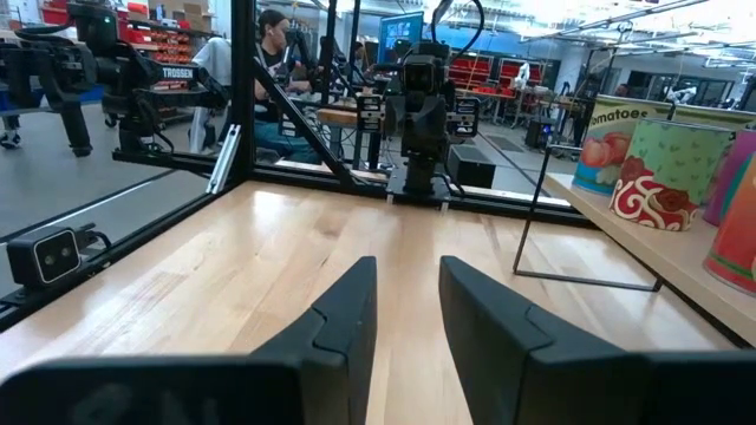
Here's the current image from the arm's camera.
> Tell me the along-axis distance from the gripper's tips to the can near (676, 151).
7.8 in
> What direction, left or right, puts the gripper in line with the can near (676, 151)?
Right
